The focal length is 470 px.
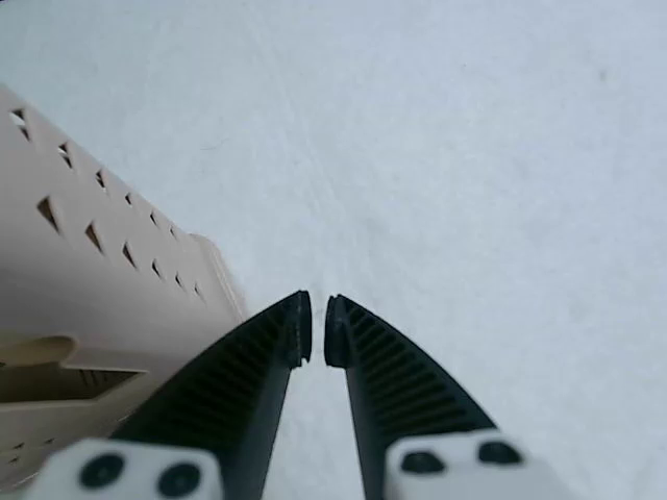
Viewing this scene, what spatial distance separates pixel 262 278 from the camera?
226 millimetres

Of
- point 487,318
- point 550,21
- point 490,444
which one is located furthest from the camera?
point 550,21

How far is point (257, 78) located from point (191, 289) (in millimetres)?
142

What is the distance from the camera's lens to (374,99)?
0.249 metres

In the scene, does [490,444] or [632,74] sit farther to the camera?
[632,74]

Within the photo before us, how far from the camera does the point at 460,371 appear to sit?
202 millimetres

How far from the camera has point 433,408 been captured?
0.294ft

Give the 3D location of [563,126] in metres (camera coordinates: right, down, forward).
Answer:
(0.108, -0.061, 0.231)

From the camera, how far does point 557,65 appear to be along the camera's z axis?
0.242 meters

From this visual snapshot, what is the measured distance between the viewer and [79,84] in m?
0.276

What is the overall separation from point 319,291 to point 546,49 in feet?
0.564

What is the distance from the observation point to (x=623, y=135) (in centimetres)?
22.6

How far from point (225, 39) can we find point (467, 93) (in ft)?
0.465

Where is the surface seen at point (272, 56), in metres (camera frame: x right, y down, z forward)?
(-0.040, -0.109, 0.266)

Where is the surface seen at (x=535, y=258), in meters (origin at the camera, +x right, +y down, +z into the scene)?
(0.087, 0.004, 0.213)

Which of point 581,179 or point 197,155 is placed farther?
point 197,155

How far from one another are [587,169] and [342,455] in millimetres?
172

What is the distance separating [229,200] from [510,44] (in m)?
0.168

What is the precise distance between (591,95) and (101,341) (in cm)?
23.9

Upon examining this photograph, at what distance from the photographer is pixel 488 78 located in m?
0.244

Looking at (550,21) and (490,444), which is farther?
(550,21)

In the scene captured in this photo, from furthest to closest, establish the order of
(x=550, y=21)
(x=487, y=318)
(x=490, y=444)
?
(x=550, y=21), (x=487, y=318), (x=490, y=444)

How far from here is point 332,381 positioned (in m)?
0.207
